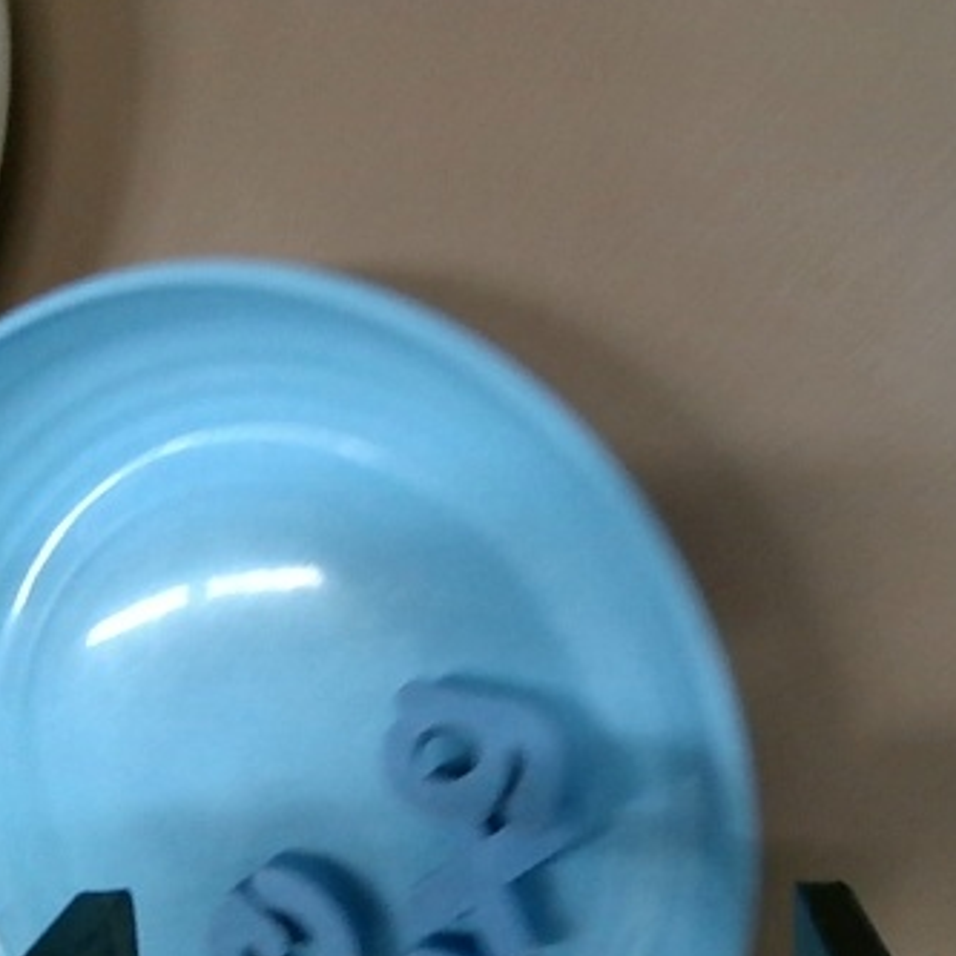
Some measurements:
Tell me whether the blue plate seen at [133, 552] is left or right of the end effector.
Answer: The blue plate seen at [133, 552]? left.
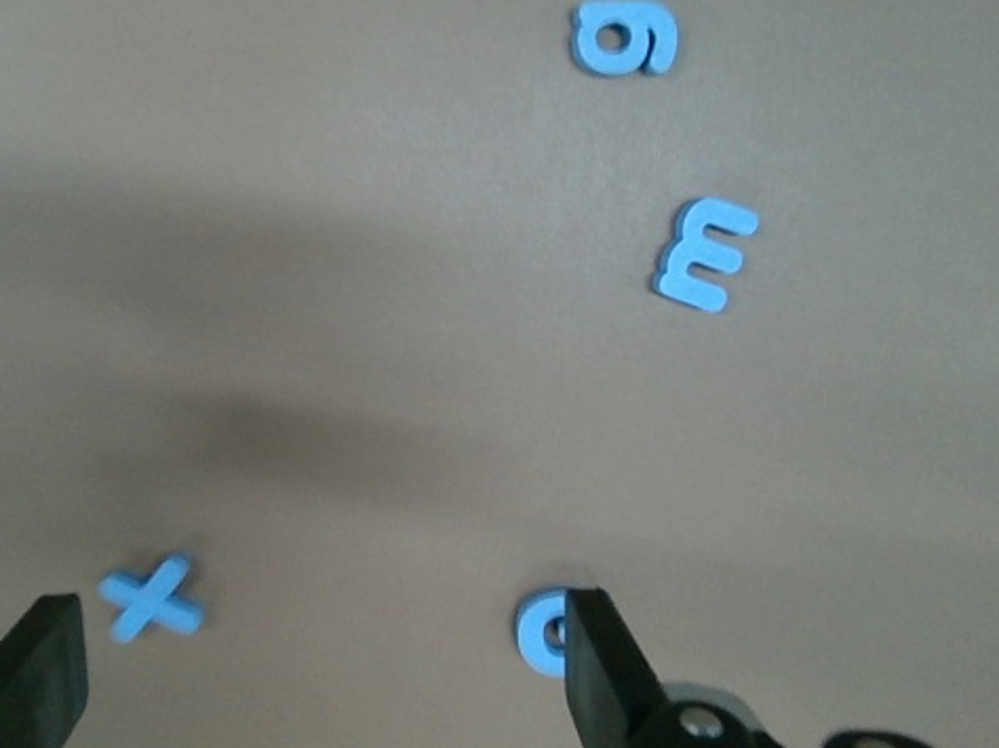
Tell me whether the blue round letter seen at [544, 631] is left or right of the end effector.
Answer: The blue round letter seen at [544, 631]? right.
